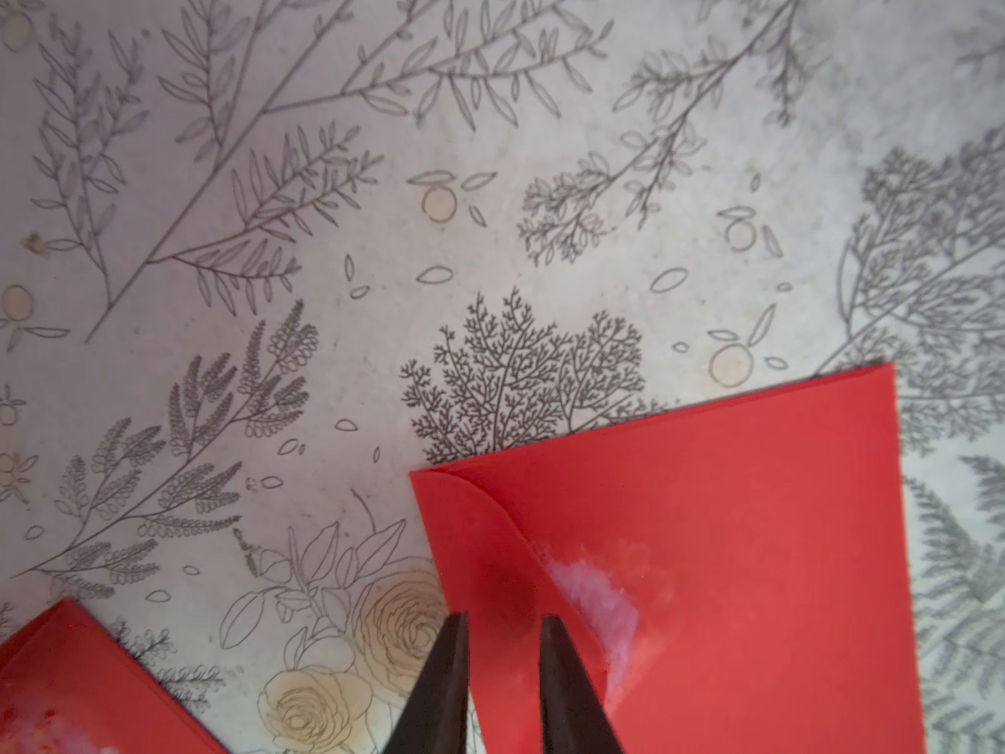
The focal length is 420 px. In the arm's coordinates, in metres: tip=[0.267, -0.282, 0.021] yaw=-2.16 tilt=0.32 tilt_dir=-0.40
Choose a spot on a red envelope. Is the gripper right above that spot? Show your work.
Red envelope: at (702, 529)
Spot straight below the gripper: (517, 597)
Offset right in the image: about 0.044 m
Offset up in the image: about 0.019 m
Image right, in the arm's axes = (cos(yaw), sin(yaw)) = (cos(-2.16), sin(-2.16)) = (-0.556, -0.831)
Image up, in the arm's axes = (-sin(yaw), cos(yaw)) = (0.831, -0.556)
Move = offset right * image right + offset up * image up = 0.044 * (-0.556, -0.831) + 0.019 * (0.831, -0.556) = (-0.009, -0.047) m
Target = tip + move = (0.267, -0.282) + (-0.009, -0.047) = (0.258, -0.329) m
Length of the move = sqrt((-0.009)^2 + (-0.047)^2) = 0.048 m
Lined up (within 0.02 m)? 0.048 >= 0.02, so no
